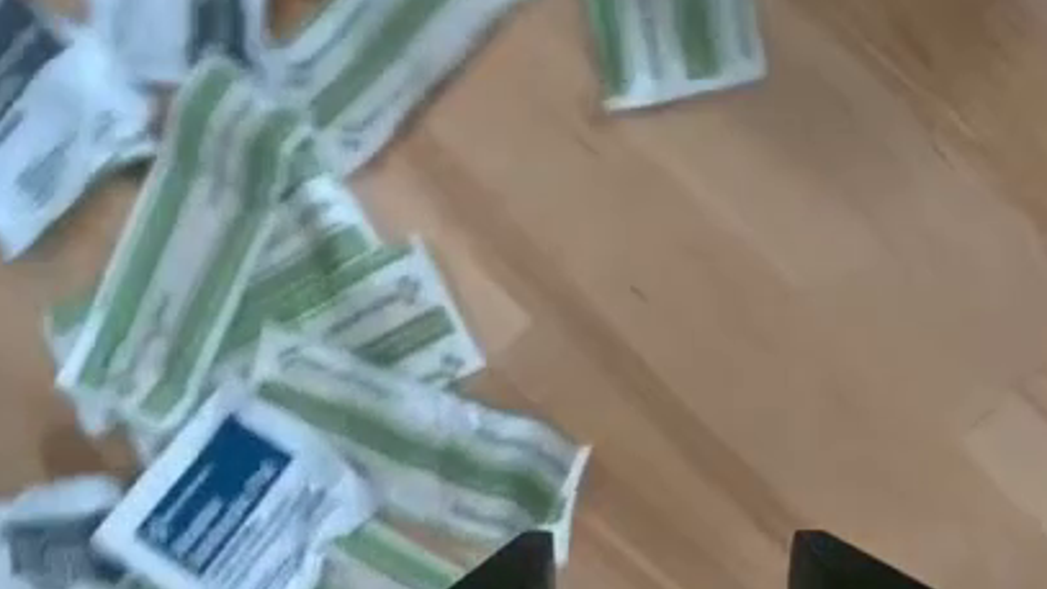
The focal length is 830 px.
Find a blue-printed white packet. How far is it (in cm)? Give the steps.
Pixel: (219, 531)
Edges: (160, 455), (321, 575)
Size in the image = sqrt((321 - 160)^2 + (575 - 455)^2) = 201 px
Real size ≈ 4.7 cm
Distance = focal length * real size / size in the image = 830 * 4.7 / 201 = 19.4 cm
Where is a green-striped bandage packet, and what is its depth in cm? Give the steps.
Pixel: (667, 3)
Edges: (592, 35), (755, 8)
Size in the image = sqrt((755 - 592)^2 + (35 - 8)^2) = 165 px
Real size ≈ 3.5 cm
Distance = focal length * real size / size in the image = 830 * 3.5 / 165 = 17.6 cm
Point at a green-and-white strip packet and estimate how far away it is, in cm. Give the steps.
Pixel: (472, 469)
Edges: (257, 393), (572, 506)
Size in the image = sqrt((572 - 257)^2 + (506 - 393)^2) = 335 px
Real size ≈ 7.9 cm
Distance = focal length * real size / size in the image = 830 * 7.9 / 335 = 19.6 cm
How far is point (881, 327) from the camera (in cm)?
18.1
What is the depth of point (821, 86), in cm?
17.7
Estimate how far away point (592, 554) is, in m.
0.194
